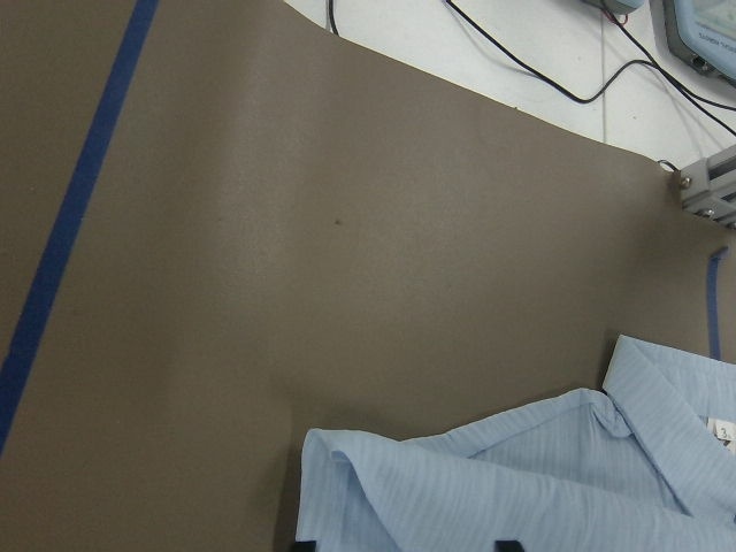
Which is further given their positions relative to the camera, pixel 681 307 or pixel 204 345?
pixel 681 307

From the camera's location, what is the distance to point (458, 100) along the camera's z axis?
1.108 ft

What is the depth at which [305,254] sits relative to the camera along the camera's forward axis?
27.1cm

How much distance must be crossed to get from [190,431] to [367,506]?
0.09 metres

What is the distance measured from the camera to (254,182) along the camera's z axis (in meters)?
0.27

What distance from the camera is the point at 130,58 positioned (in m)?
0.27

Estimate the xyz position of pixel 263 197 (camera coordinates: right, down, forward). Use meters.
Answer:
(-0.053, -0.042, 0.271)

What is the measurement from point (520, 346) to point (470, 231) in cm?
7.2

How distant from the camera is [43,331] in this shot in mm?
218

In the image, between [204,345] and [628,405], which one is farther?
[628,405]

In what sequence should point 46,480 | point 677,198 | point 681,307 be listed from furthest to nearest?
point 677,198, point 681,307, point 46,480

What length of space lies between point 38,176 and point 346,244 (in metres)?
0.14

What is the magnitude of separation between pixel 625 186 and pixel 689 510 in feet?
0.69

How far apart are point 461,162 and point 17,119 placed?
0.756 ft

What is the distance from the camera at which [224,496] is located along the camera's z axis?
0.23 metres

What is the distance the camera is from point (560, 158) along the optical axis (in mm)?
358

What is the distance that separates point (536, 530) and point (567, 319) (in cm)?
12.1

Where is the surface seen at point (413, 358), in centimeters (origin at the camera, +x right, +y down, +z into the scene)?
(2.3, 4.1, 27.8)

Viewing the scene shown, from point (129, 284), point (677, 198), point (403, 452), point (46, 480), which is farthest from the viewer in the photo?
point (677, 198)

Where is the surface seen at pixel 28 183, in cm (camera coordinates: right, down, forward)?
(-14.8, -4.2, 23.1)

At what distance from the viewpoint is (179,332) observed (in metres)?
0.24

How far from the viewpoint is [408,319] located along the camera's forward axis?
283 mm

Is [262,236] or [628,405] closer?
[262,236]
